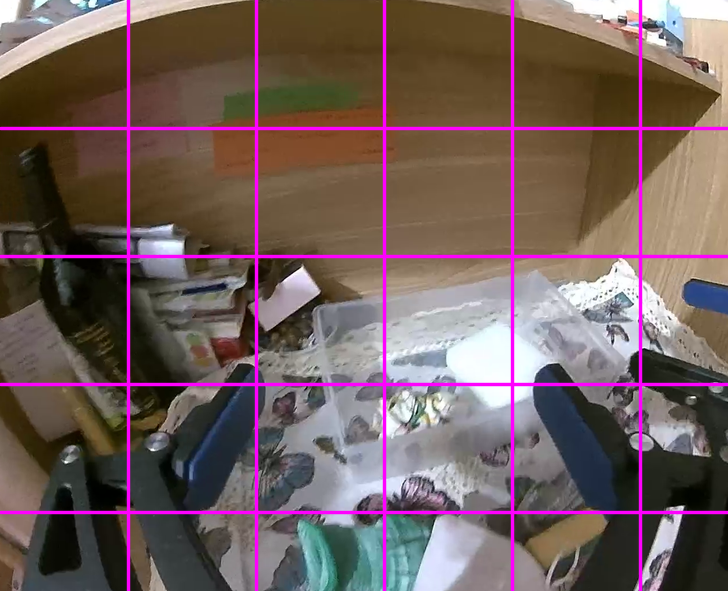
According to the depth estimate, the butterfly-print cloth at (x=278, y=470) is 0.269 m from the camera.
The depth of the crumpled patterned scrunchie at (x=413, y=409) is 0.297 m.
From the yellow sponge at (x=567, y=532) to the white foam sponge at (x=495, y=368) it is 0.181 m.
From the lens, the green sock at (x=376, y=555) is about 0.167 m away.
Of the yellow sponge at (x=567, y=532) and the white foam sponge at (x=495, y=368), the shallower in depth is the yellow sponge.
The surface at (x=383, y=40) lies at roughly 0.251 m from the camera.
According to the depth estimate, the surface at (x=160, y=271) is 0.265 m from the camera.
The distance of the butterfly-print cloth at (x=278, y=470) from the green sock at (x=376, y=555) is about 0.129 m.
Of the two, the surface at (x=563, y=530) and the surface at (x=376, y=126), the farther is the surface at (x=376, y=126).
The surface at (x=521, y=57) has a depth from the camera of 0.305 m.
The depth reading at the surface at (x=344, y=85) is 0.328 m.
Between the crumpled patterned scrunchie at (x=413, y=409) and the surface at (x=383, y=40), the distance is 0.328 m.
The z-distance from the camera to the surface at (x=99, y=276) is 0.207 m.
